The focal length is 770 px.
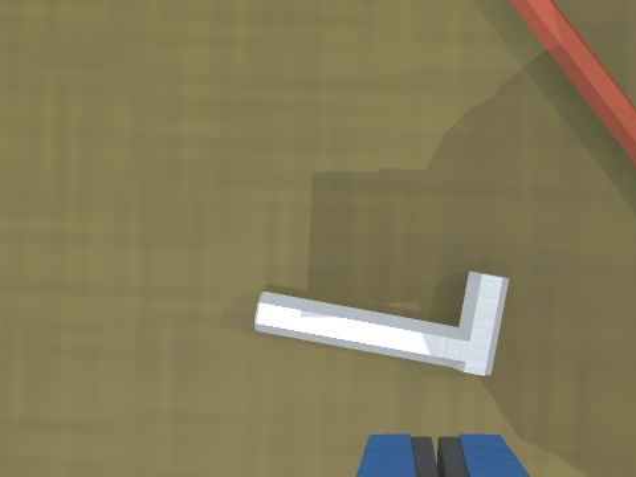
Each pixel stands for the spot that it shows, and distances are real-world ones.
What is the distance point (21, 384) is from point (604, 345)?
0.412ft

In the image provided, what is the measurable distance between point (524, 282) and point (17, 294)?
4.29 inches

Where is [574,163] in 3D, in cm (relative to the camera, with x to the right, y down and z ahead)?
(5.5, -1.6, 16.3)

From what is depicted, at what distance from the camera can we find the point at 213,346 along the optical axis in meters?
0.17

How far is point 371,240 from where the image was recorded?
165mm

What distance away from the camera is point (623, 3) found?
0.16 metres

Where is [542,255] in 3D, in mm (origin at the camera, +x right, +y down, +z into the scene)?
(48, 4, 164)

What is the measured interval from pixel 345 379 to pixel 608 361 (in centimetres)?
5.7

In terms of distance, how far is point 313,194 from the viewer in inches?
6.51

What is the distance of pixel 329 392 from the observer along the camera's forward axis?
6.53 inches

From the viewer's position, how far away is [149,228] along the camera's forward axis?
167 millimetres

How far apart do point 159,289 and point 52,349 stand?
1.05 inches

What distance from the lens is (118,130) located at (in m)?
0.17

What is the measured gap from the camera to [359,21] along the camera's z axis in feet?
0.54
